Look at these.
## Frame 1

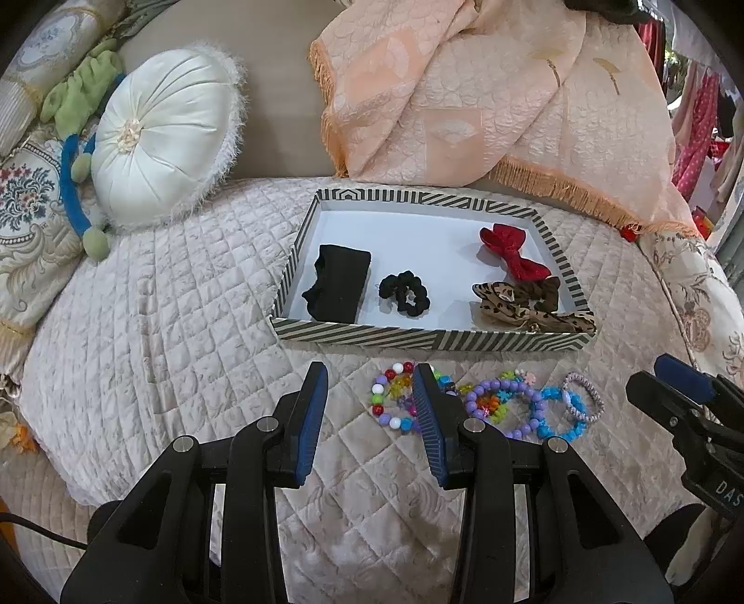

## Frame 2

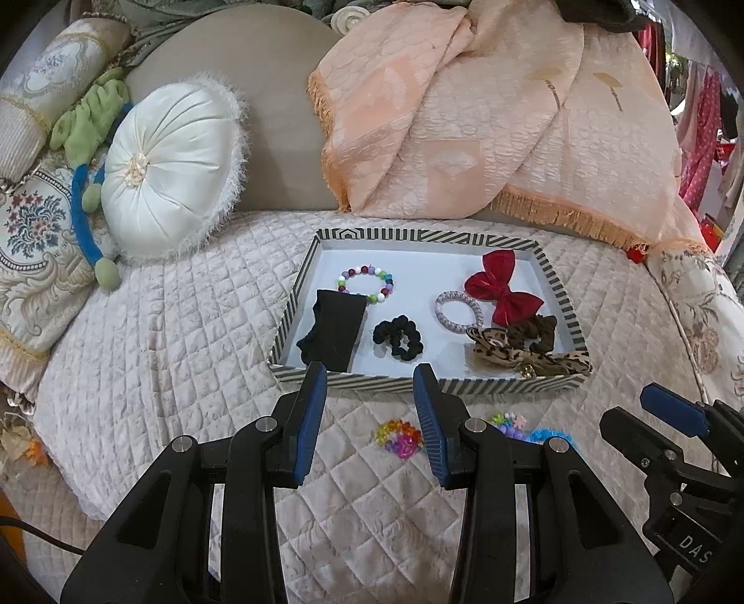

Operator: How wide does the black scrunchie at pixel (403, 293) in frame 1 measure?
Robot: 3.7 cm.
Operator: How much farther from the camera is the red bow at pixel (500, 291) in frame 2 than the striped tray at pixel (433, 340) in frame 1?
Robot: 7.6 cm.
